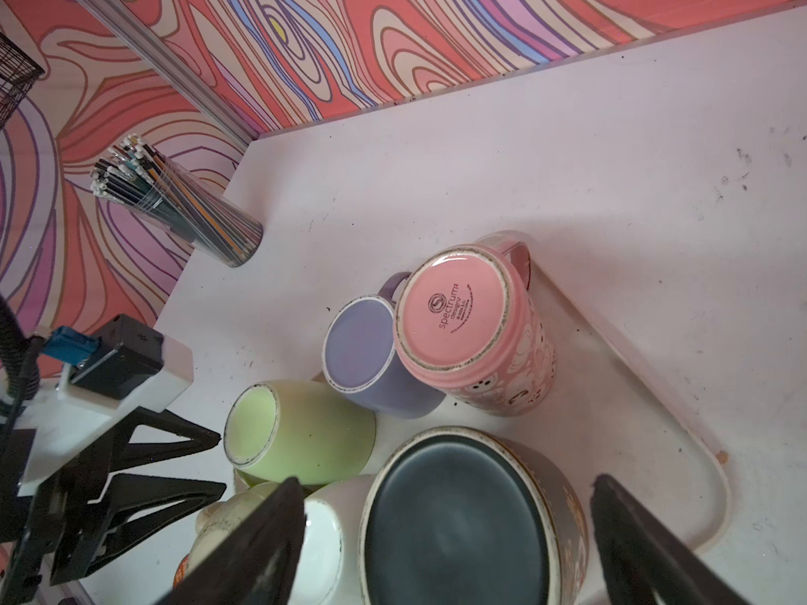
Suppose the robot is aiming for the green mug at (295, 431) but is positioned above the pink mug at (473, 345) by mistake. To fix this, should it move left or right?
left

With x growing to the right, is centre_x minus the tray at (604, 425)'s x greater than zero?
no

Which way should a virtual pan shift the view, left or right, so that the tray at (604, 425) drifts toward the edge?
left

A lid slides in horizontally and hides the green mug at (295, 431) only after hiding the pink mug at (473, 345). From which side of the image does it enter: left or right?
right

